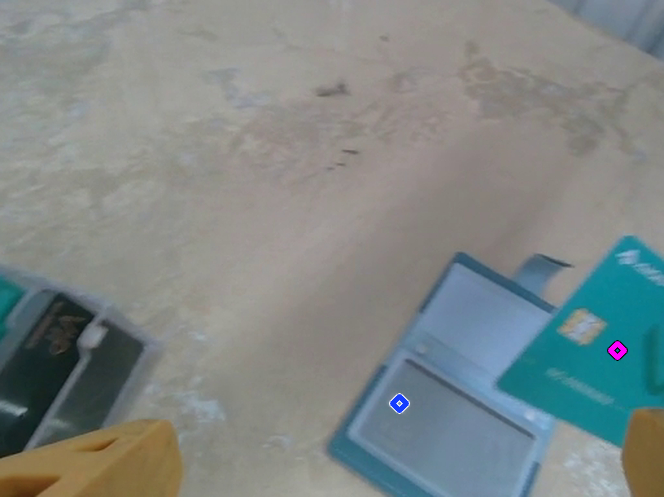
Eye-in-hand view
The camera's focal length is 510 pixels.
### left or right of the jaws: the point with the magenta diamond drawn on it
right

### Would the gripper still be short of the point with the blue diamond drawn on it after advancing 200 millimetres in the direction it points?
nope

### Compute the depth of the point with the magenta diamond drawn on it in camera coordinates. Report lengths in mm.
141

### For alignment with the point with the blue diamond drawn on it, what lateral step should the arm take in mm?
2 to the right

